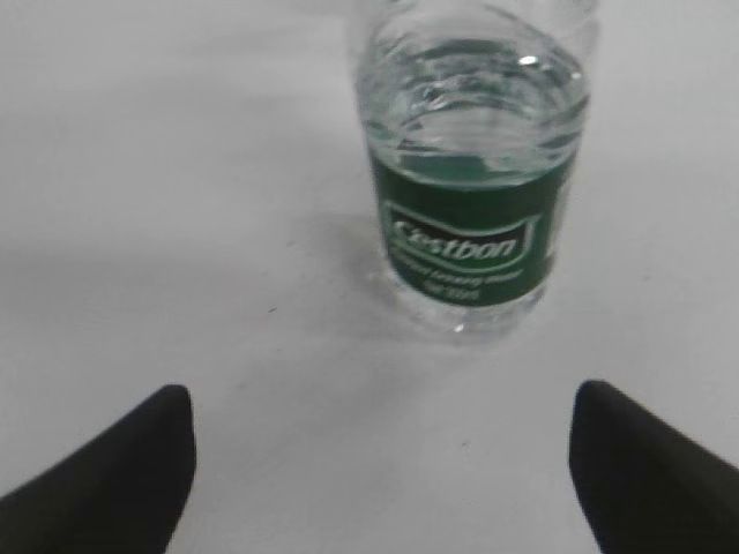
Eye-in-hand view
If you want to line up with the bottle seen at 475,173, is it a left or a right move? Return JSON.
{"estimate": "right"}
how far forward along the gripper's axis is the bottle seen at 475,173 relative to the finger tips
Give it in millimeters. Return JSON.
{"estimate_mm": 67}
